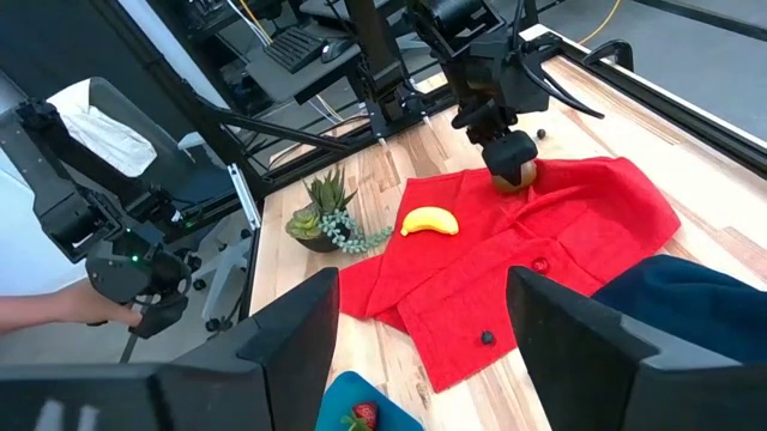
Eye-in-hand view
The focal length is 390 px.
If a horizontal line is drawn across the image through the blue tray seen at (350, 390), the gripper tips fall above it.
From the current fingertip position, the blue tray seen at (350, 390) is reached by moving 0.057 m to the left, 0.278 m down and 0.237 m forward.
